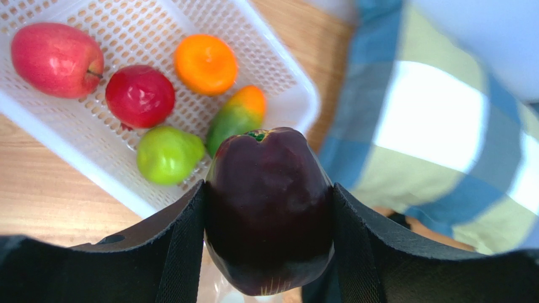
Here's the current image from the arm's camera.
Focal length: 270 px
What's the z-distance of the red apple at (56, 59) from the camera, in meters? The camera is 0.270 meters from the red apple at (56, 59).
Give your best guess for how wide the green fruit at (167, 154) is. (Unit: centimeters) Approximately 7.3 centimeters.
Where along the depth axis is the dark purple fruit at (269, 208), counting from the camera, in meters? The dark purple fruit at (269, 208) sits about 0.117 meters away.
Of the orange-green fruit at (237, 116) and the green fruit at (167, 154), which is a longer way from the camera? The orange-green fruit, by depth.
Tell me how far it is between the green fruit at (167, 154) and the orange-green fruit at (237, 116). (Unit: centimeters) The distance is about 10.6 centimeters.
